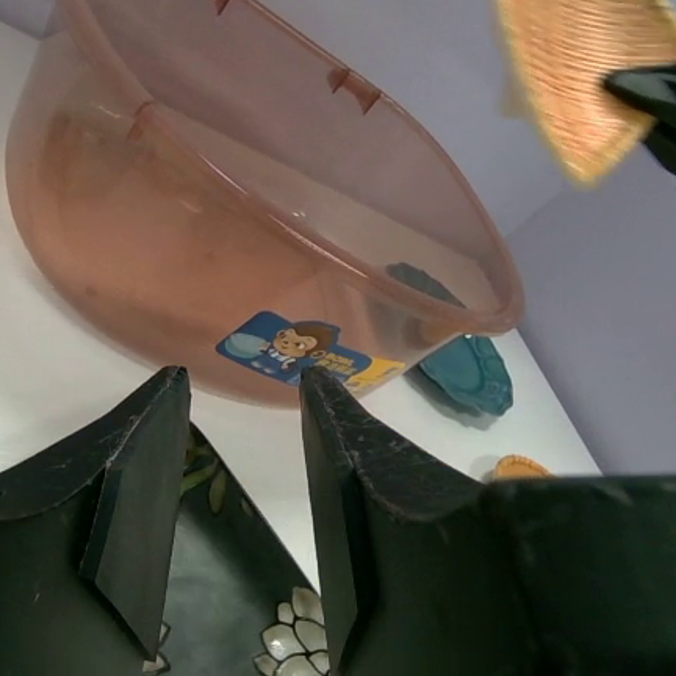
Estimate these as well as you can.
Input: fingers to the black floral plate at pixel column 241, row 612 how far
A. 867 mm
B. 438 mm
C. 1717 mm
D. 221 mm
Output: D. 221 mm
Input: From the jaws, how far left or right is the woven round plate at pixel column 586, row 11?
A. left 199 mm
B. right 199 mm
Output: B. right 199 mm
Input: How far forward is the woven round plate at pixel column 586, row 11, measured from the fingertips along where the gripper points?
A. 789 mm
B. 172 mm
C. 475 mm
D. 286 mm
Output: D. 286 mm
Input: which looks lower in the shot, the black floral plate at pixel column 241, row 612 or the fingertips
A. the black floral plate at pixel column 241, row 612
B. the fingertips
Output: A. the black floral plate at pixel column 241, row 612
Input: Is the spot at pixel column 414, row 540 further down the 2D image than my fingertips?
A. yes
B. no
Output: A. yes
